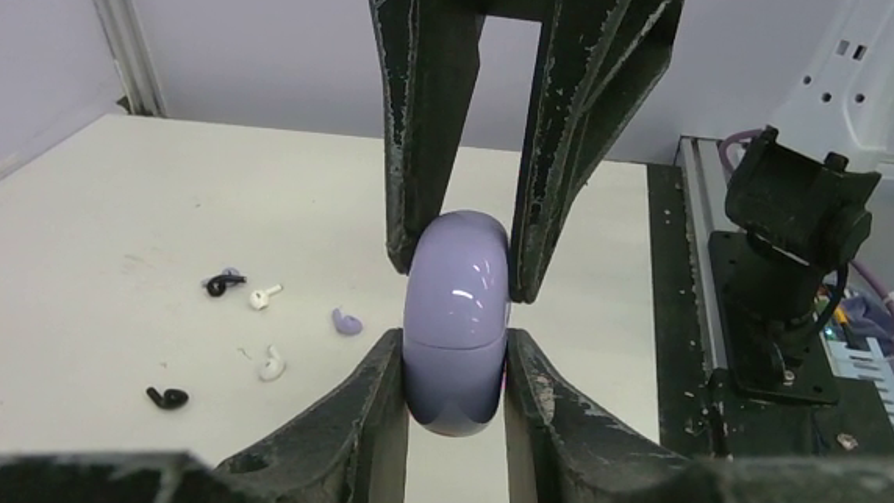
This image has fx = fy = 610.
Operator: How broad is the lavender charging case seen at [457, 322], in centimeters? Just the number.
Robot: 2.1
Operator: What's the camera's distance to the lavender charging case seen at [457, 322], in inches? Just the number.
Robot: 4.5
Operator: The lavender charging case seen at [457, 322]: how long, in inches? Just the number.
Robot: 1.8
